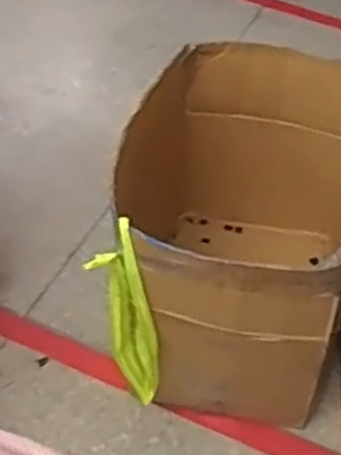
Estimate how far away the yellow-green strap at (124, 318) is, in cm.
117.4
